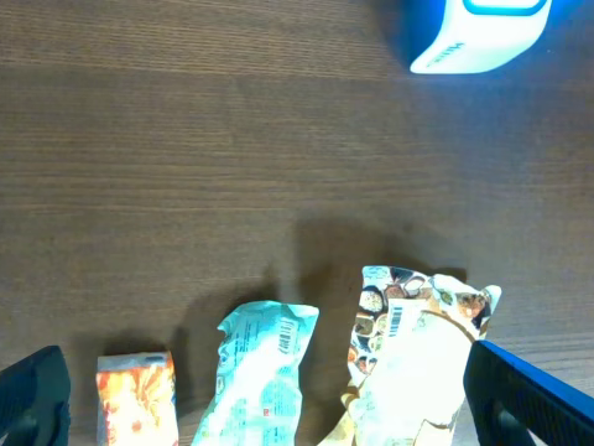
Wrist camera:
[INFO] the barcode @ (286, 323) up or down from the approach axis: down
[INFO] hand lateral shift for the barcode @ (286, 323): 0.5 in right
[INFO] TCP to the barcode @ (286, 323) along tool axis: 6.1 in
